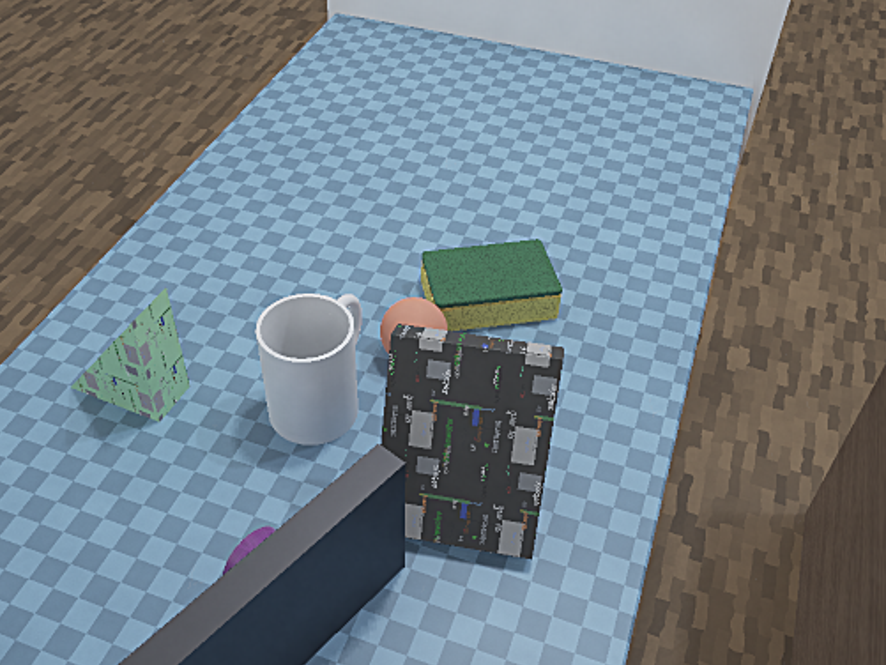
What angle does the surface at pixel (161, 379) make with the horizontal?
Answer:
90°
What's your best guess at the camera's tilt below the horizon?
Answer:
44°
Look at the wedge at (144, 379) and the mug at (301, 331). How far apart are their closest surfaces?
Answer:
7 centimetres
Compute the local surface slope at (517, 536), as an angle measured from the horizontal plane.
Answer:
63°
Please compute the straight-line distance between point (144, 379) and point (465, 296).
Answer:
27 centimetres
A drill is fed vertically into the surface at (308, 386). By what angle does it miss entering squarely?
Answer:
90°
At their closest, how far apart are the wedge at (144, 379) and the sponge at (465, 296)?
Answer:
21 centimetres
